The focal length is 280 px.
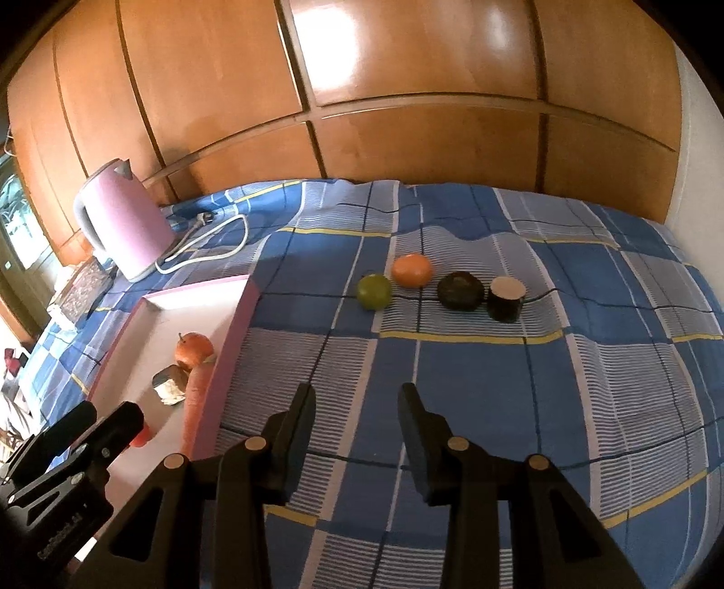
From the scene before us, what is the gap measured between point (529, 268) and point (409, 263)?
12.7cm

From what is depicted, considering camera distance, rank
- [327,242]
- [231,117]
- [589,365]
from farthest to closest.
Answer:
[231,117] → [327,242] → [589,365]

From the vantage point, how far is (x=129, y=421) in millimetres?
104

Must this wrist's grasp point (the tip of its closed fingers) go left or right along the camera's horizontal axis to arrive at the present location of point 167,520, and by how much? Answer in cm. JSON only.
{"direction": "left", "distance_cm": 4.4}

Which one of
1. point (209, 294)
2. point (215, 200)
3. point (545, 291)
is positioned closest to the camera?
point (545, 291)

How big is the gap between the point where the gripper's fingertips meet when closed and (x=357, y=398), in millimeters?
69

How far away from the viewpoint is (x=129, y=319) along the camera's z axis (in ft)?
0.896

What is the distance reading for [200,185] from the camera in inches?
19.25

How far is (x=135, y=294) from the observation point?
38.2 centimetres

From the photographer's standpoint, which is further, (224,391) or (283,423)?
(224,391)

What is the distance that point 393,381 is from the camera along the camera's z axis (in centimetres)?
20.0

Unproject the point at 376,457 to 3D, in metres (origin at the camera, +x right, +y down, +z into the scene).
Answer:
(0.013, 0.089, 0.160)

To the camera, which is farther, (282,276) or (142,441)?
(282,276)

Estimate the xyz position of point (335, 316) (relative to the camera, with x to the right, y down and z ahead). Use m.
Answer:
(-0.018, 0.000, 0.258)

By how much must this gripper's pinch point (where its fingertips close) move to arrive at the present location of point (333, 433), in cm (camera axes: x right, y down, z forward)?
(-1.6, 4.3, 4.8)

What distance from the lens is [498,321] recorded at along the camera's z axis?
219mm

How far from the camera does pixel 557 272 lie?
0.755 feet

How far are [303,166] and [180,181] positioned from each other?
306 mm

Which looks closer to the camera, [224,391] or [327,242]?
[224,391]

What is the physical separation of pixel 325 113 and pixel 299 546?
21.02 inches

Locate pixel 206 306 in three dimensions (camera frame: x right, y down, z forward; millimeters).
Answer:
(-178, -12, 297)

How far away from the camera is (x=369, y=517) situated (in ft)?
0.434

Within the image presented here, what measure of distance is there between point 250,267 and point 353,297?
0.153m

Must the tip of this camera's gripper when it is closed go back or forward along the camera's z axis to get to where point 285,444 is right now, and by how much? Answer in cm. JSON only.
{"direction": "back", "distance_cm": 5.4}

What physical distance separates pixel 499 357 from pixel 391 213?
0.790ft

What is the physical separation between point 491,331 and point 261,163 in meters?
0.478

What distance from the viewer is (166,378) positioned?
192 millimetres
